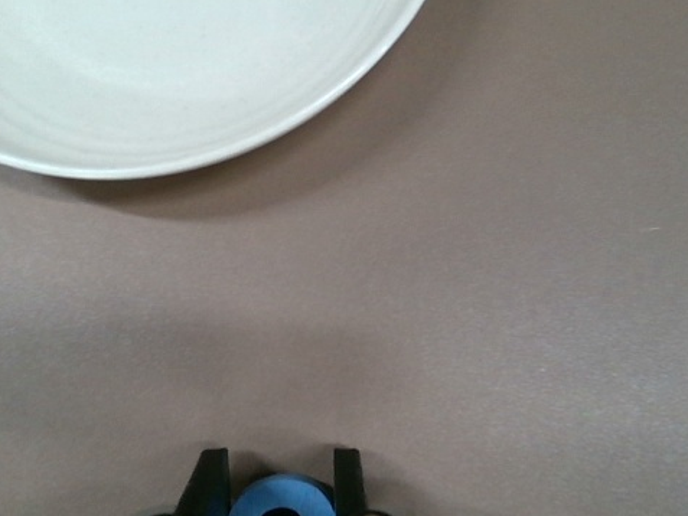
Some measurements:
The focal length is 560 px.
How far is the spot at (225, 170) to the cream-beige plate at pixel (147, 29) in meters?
0.059 metres.
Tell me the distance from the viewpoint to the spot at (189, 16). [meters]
0.191 metres.
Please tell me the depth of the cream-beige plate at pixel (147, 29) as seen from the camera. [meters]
0.191 metres.
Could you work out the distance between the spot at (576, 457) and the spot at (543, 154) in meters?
0.091 metres.
